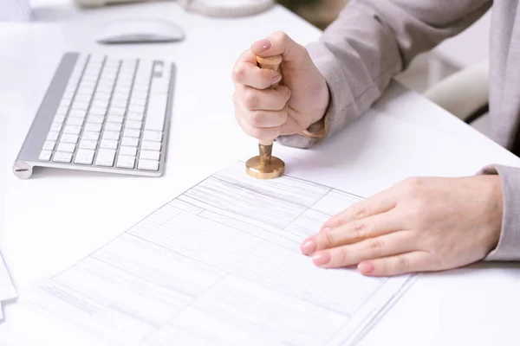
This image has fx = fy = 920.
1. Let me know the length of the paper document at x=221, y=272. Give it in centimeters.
I make the paper document at x=221, y=272 about 29.3cm.
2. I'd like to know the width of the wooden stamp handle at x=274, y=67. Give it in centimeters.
I'd say 2.5cm.
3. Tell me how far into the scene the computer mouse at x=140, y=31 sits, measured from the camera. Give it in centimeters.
Looks like 112.8cm.
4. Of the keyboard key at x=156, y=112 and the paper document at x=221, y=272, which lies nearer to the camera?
The paper document is closer.
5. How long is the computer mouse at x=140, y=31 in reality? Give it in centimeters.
My estimate is 10.2cm.
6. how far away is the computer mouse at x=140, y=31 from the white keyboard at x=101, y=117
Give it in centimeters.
About 23.9cm apart.
